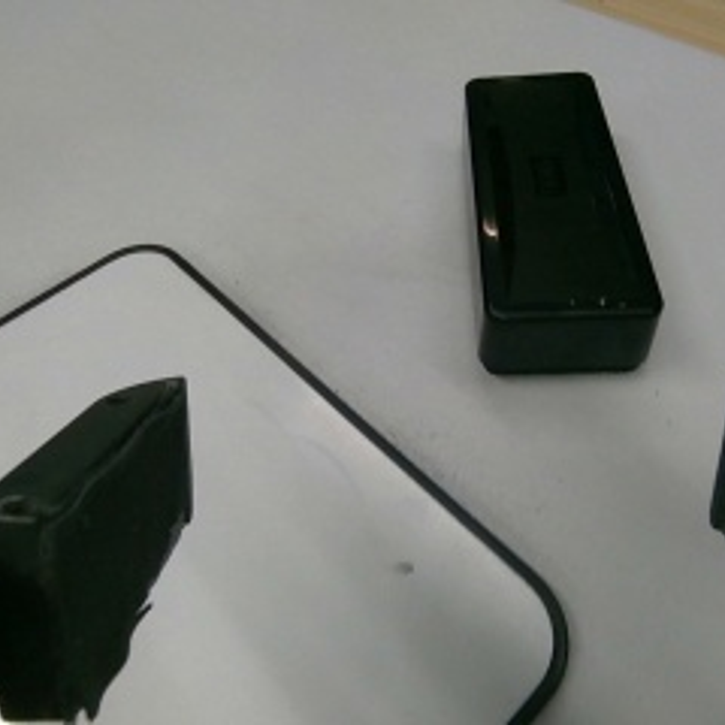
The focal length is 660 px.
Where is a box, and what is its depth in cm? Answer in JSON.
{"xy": [560, 222], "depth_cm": 19.9}
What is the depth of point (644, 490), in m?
0.17
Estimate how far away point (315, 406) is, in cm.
19.4
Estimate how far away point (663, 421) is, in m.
0.19
